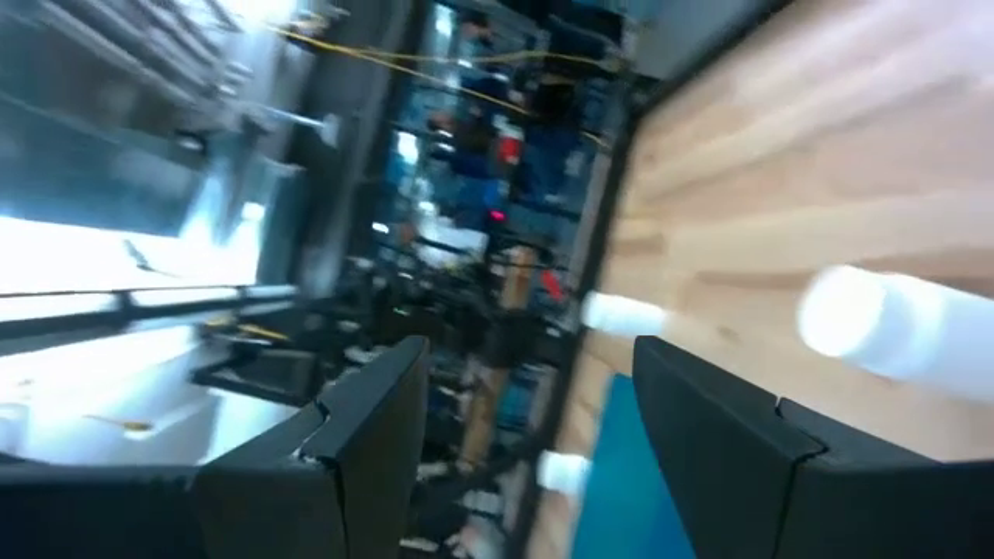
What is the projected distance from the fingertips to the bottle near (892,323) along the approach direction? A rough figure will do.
In the pointing direction, the distance still to close between the jaws and the bottle near (892,323) is 6 cm.
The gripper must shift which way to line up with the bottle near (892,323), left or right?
To line up with the bottle near (892,323), the gripper must shift right.
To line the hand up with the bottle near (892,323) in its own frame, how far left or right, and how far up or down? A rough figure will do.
The in-plane displacement from the gripper axis to the bottle near (892,323) amounts to 13 cm right and 2 cm down.
